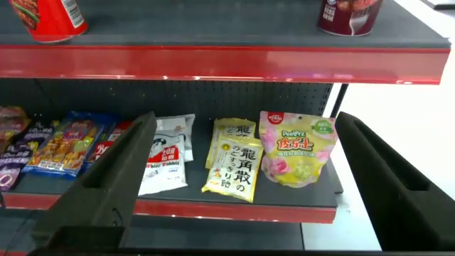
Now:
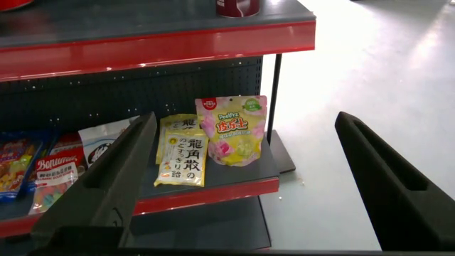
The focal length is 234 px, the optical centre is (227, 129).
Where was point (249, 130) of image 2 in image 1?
[313, 152]
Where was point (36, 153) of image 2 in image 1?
[97, 136]
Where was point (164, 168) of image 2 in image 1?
[214, 175]
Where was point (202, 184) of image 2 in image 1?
[251, 199]
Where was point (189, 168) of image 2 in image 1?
[240, 179]
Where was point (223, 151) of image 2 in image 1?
[279, 168]
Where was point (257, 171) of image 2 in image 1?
[312, 196]
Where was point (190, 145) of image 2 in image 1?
[243, 155]
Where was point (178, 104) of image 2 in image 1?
[235, 107]
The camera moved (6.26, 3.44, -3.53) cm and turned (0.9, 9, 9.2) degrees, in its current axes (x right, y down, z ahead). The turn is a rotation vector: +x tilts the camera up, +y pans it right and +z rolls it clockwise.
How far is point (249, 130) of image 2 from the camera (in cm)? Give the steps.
Match in image 1: (313, 152)
Lens distortion: small
With the camera's turn undone = (313, 152) rotated by (-0.9, -9, -9.2) degrees = (276, 144)
Disparity in x = 276 - 249 = 27 px
Pixels from centre = 276 - 227 = 49 px
Depth = (focal length · move right - pixels from centre · move ahead) / disparity = (234 · 6.26 - 49 · (-3.53)) / 27 = (1464.84 - (-172.97)) / 27 = 1637.81 / 27 = 60.7 cm
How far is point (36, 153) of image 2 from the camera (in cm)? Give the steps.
Match in image 1: (97, 136)
Lens distortion: small
With the camera's turn undone = (97, 136) rotated by (-0.9, -9, -9.2) degrees = (47, 167)
Disparity in y = 167 - 153 = 14 px
Pixels from centre = 167 - 129 = 38 px
Depth = (focal length · move down - pixels from centre · move ahead) / disparity = (234 · 3.44 - 38 · (-3.53)) / 14 = (804.96 - (-134.14)) / 14 = 939.1 / 14 = 67.1 cm
